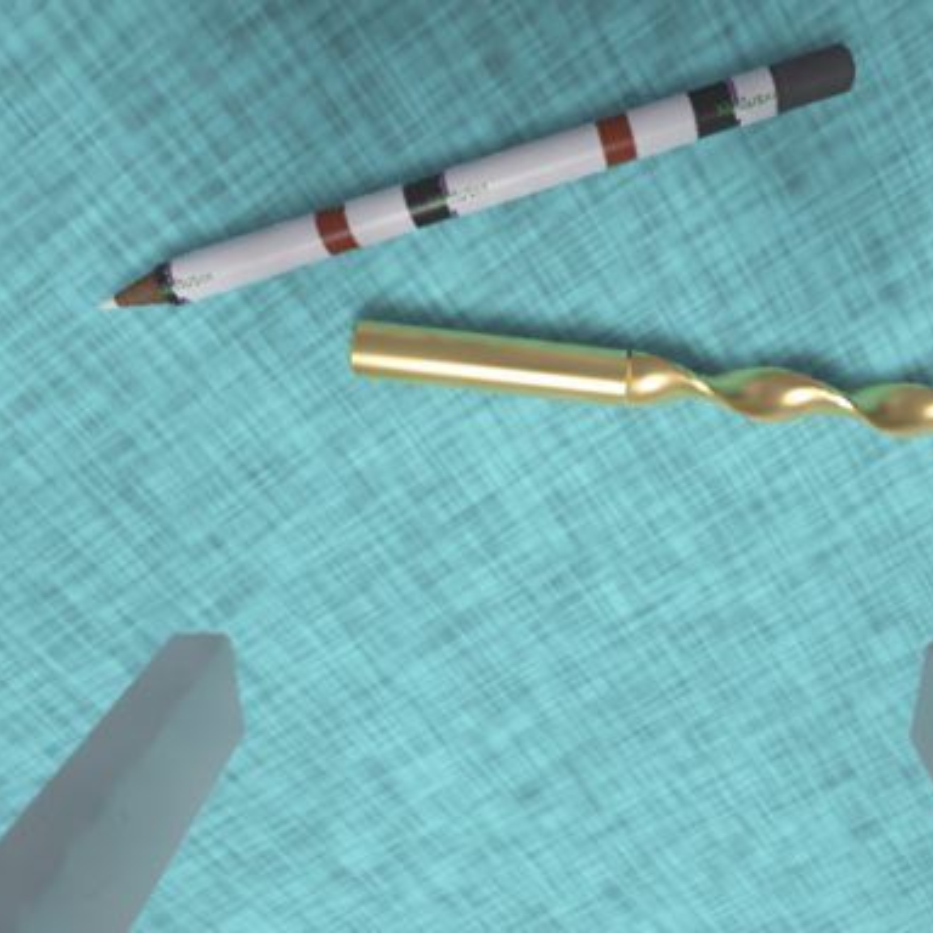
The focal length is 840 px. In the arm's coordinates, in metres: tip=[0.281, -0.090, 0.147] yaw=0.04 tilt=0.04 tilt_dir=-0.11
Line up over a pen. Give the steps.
Pen: pixel (496, 178)
Spot straight below the gripper: (566, 472)
Error right in the picture ≈ -0.013 m
Error up in the picture ≈ 0.058 m
Picture right, in the arm's axes = (cos(yaw), sin(yaw)) = (cos(0.04), sin(0.04)) = (0.999, 0.040)
Picture up, in the arm's axes = (-sin(yaw), cos(yaw)) = (-0.040, 0.999)
Move = error right × picture right + error up × picture up = -0.013 × (0.999, 0.040) + 0.058 × (-0.040, 0.999) = (-0.015, 0.057) m
Goal = tip + move = (0.281, -0.090) + (-0.015, 0.057) = (0.266, -0.033) m
Length of the move = √((-0.015)² + 0.057²) = 0.059 m
Lined up before moving (within 0.02 m)? 0.059 ≥ 0.02, so no
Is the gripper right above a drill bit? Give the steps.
Drill bit: pixel (630, 380)
Spot straight below the gripper: (566, 472)
Error right in the picture ≈ 0.011 m
Error up in the picture ≈ 0.023 m
Picture right, in the arm's axes = (cos(yaw), sin(yaw)) = (cos(0.04), sin(0.04)) = (0.999, 0.040)
Picture up, in the arm's axes = (-sin(yaw), cos(yaw)) = (-0.040, 0.999)
Move = error right × picture right + error up × picture up = 0.011 × (0.999, 0.040) + 0.023 × (-0.040, 0.999) = (0.010, 0.023) m
Goal = tip + move = (0.281, -0.090) + (0.010, 0.023) = (0.291, -0.067) m
Length of the move = √(0.010² + 0.023²) = 0.025 m
Lined up (within 0.02 m)? 0.025 ≥ 0.02, so no
